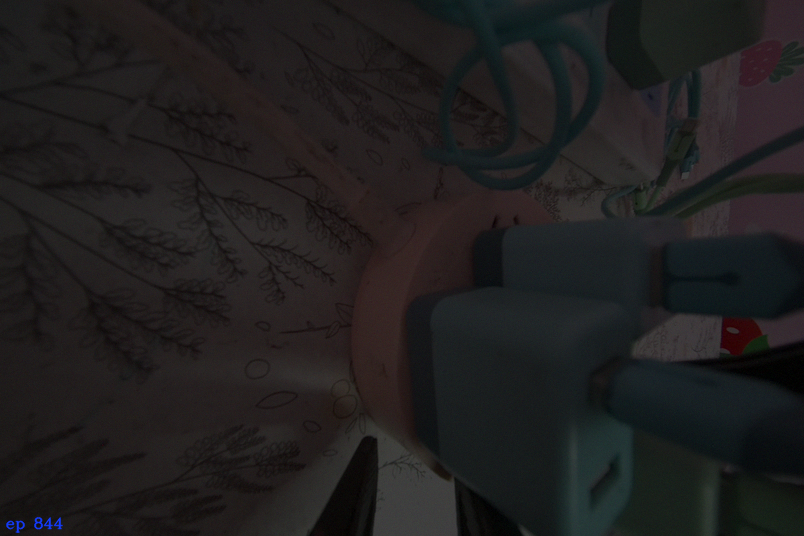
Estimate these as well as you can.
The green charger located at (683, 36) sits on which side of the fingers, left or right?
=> right
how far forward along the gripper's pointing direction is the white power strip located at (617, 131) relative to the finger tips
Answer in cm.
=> 10.6
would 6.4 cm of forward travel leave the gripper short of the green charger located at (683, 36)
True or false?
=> true
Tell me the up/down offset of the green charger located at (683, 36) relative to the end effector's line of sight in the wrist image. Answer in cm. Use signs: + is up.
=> +11.7
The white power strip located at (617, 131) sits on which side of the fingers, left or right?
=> right
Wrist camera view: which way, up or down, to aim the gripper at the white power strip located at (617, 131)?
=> up
